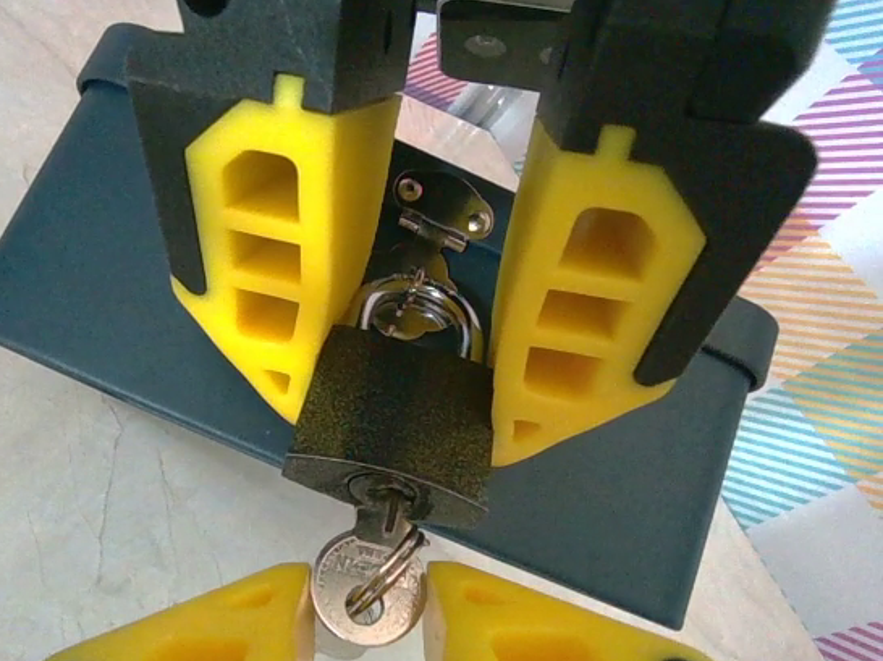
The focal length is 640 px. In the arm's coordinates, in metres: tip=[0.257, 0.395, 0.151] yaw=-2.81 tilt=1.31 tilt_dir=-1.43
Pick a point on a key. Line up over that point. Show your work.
Key: pixel (366, 574)
Spot straight below the gripper: (368, 597)
Error right in the image ≈ -0.003 m
Error up in the image ≈ 0.002 m
Image right, in the arm's axes = (cos(yaw), sin(yaw)) = (cos(-2.81), sin(-2.81)) = (-0.946, -0.326)
Image up, in the arm's axes = (-sin(yaw), cos(yaw)) = (0.326, -0.946)
Move = error right × image right + error up × image up = -0.003 × (-0.946, -0.326) + 0.002 × (0.326, -0.946) = (0.003, -0.001) m
New position = tip + move = (0.257, 0.395) + (0.003, -0.001) = (0.260, 0.394) m
Length of the move = √(0.003² + (-0.001)²) = 0.003 m
Lined up before moving (within 0.02 m)? 0.003 < 0.02, so yes
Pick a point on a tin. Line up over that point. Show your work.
Tin: pixel (91, 277)
Spot straight below the gripper: (368, 597)
Error right in the image ≈ -0.052 m
Error up in the image ≈ 0.061 m
Image right, in the arm's axes = (cos(yaw), sin(yaw)) = (cos(-2.81), sin(-2.81)) = (-0.946, -0.326)
Image up, in the arm's axes = (-sin(yaw), cos(yaw)) = (0.326, -0.946)
Move = error right × image right + error up × image up = -0.052 × (-0.946, -0.326) + 0.061 × (0.326, -0.946) = (0.069, -0.041) m
New position = tip + move = (0.257, 0.395) + (0.069, -0.041) = (0.326, 0.354) m
Length of the move = √(0.069² + (-0.041)²) = 0.080 m
Lined up before moving (within 0.02 m)? 0.080 ≥ 0.02, so no
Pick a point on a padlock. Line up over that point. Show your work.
Padlock: pixel (390, 429)
Spot straight below the gripper: (368, 597)
Error right in the image ≈ -0.006 m, after correcting for the viewing angle (in raw pixels, the point is right of the landing spot)
Error up in the image ≈ 0.020 m
Image right, in the arm's axes = (cos(yaw), sin(yaw)) = (cos(-2.81), sin(-2.81)) = (-0.946, -0.326)
Image up, in the arm's axes = (-sin(yaw), cos(yaw)) = (0.326, -0.946)
Move = error right × image right + error up × image up = -0.006 × (-0.946, -0.326) + 0.020 × (0.326, -0.946) = (0.012, -0.017) m
New position = tip + move = (0.257, 0.395) + (0.012, -0.017) = (0.269, 0.378) m
Length of the move = √(0.012² + (-0.017)²) = 0.021 m
Lined up before moving (within 0.02 m)? 0.021 ≥ 0.02, so no
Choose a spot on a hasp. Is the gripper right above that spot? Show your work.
Hasp: pixel (440, 210)
Spot straight below the gripper: (368, 597)
Error right in the image ≈ 0.001 m
Error up in the image ≈ 0.071 m
Image right, in the arm's axes = (cos(yaw), sin(yaw)) = (cos(-2.81), sin(-2.81)) = (-0.946, -0.326)
Image up, in the arm's axes = (-sin(yaw), cos(yaw)) = (0.326, -0.946)
Move = error right × image right + error up × image up = 0.001 × (-0.946, -0.326) + 0.071 × (0.326, -0.946) = (0.022, -0.067) m
New position = tip + move = (0.257, 0.395) + (0.022, -0.067) = (0.279, 0.328) m
Length of the move = √(0.022² + (-0.067)²) = 0.071 m
Lined up (within 0.02 m)? 0.071 ≥ 0.02, so no
